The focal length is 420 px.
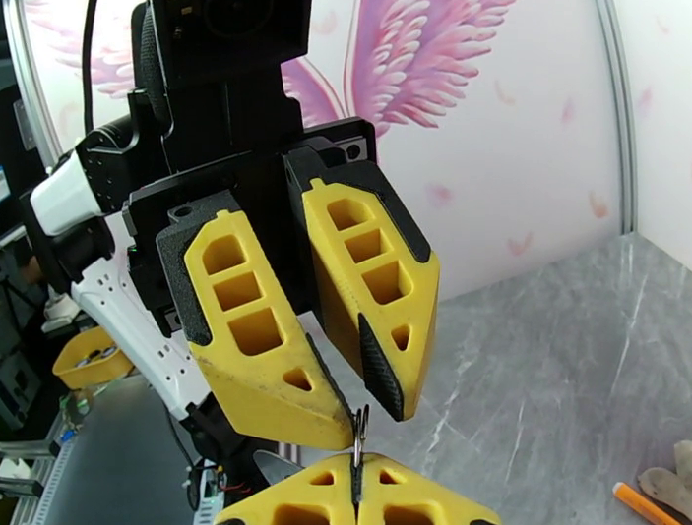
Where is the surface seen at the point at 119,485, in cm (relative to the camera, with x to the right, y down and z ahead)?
(-35.4, 34.4, 49.4)

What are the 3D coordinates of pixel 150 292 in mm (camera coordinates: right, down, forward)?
(-65, 10, 127)

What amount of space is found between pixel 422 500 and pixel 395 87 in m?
0.640

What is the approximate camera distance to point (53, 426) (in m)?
0.658

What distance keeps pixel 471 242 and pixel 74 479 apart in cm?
83.7

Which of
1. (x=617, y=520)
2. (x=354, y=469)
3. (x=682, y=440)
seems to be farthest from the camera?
(x=682, y=440)

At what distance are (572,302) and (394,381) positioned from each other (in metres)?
0.619

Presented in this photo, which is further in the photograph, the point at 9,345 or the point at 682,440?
the point at 9,345

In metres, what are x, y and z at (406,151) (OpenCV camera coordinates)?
(0.098, -0.181, 0.661)

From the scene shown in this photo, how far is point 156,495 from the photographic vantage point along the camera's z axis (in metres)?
0.468

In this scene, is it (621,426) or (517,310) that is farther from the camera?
(517,310)

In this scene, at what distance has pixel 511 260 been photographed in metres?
0.751

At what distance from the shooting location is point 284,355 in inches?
3.32

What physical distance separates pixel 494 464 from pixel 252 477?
0.291 m

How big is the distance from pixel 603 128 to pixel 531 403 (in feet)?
1.821

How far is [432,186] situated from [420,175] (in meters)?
0.028

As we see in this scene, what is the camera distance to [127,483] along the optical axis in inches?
19.54

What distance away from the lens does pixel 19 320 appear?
2373 mm

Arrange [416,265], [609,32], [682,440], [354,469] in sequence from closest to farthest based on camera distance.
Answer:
[354,469] → [416,265] → [682,440] → [609,32]

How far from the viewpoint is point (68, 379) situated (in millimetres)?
744

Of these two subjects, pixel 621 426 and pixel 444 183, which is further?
pixel 444 183

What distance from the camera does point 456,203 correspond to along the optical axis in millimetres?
700

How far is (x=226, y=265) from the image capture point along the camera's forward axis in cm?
10.9
